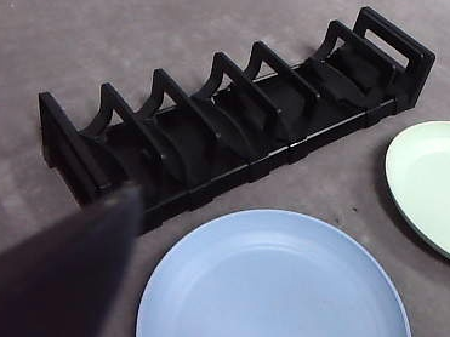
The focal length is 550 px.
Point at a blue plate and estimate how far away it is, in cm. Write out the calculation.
Position in the image: (269, 293)
Opposite edges: (143, 293), (397, 293)
Size in pixels = 397 - 143 = 254 px
Actual size ≈ 19.4 cm
Depth = focal length × actual size / size in pixels = 550 × 19.4 / 254 = 42.0 cm
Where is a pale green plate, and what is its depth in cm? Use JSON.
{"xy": [437, 160], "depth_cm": 60.5}
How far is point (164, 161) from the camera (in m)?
0.435
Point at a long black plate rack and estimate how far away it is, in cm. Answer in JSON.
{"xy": [221, 138], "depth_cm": 46.3}
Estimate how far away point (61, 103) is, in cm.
55.0
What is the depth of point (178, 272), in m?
0.421
